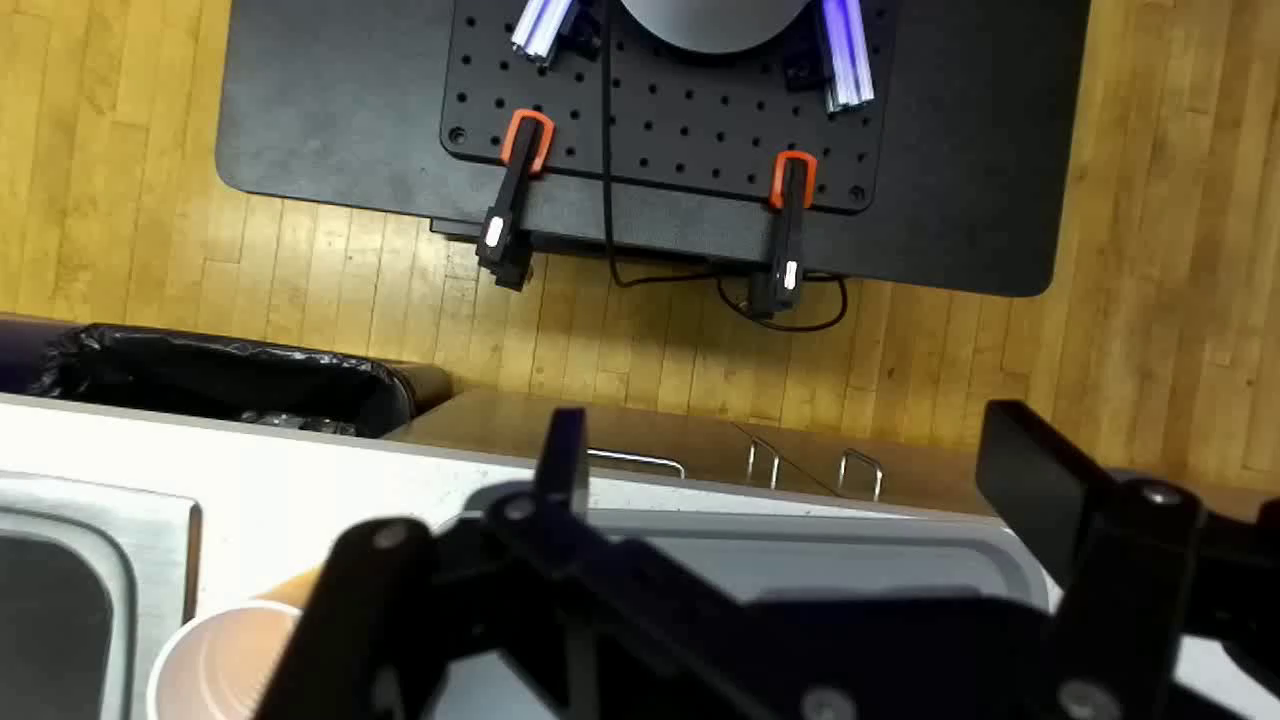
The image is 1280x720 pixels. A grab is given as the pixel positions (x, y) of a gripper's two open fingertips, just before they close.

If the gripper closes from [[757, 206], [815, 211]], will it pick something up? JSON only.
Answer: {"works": true}

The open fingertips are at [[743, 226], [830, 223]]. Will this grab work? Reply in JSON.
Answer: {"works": true}

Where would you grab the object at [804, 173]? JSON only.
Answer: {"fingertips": [[762, 222], [812, 229]]}

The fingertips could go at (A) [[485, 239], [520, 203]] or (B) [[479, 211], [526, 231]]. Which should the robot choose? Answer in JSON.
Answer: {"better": "B", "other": "too_narrow"}

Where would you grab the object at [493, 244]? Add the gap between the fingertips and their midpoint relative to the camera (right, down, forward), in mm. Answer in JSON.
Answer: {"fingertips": [[489, 181], [540, 197]], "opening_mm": 35, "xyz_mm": [-87, -107, 481]}

